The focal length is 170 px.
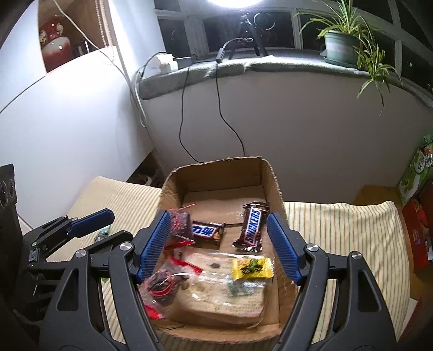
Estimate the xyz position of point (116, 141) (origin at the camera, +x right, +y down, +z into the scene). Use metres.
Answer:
(-0.383, -0.109, 0.545)

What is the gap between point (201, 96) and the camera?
493mm

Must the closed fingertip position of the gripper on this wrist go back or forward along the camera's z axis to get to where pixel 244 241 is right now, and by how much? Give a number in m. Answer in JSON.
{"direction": "forward", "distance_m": 0.085}

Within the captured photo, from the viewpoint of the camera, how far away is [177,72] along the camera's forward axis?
46.7 cm

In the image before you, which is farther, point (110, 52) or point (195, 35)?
point (195, 35)

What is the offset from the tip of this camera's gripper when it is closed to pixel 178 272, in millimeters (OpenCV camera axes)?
(-42, 70, 19)

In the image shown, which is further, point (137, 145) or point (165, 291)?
point (137, 145)

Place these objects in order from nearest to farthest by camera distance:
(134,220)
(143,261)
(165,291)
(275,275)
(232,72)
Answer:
(143,261), (165,291), (275,275), (134,220), (232,72)

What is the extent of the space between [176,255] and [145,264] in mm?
148

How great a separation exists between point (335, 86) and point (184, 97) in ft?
1.555

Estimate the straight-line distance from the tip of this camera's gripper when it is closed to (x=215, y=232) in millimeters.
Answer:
115

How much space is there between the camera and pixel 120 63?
0.467m

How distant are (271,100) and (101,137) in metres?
0.576

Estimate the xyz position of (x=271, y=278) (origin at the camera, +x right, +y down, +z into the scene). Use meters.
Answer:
(0.061, 0.123, 0.153)

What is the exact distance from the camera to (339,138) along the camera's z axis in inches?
16.89

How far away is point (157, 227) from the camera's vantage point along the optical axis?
0.300ft

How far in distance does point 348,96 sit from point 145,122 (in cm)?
74.3

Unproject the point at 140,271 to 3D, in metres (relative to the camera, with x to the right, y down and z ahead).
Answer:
(-0.036, 0.047, 0.061)

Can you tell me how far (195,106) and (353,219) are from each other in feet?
1.745

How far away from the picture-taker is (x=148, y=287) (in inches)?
5.05

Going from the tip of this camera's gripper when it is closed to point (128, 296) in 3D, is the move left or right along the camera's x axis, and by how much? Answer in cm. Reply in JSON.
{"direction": "left", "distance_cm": 3.4}

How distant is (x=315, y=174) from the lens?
1.825 feet

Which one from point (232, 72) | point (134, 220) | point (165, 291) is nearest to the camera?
point (165, 291)

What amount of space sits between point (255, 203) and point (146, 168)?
2.266ft

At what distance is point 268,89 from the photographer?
418 millimetres

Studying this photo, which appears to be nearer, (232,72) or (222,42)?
(232,72)

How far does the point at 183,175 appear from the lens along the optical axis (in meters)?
0.301
